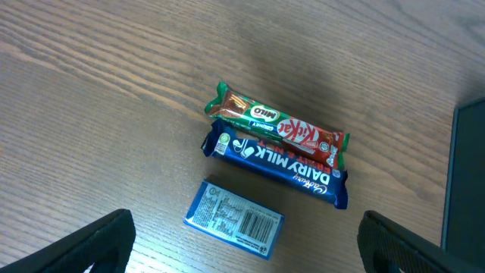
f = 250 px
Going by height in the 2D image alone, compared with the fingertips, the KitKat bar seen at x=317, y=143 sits higher.
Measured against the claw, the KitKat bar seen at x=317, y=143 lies right.
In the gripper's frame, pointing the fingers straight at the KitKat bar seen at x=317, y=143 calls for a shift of 68 mm to the right and 35 mm down.
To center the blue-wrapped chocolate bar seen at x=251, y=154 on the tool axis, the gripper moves 7 mm to the right and 40 mm down.
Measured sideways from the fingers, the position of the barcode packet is 3 mm to the left.
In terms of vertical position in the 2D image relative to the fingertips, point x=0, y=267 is further down.
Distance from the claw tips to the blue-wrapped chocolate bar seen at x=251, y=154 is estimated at 129 mm.
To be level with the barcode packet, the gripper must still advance 79 mm.
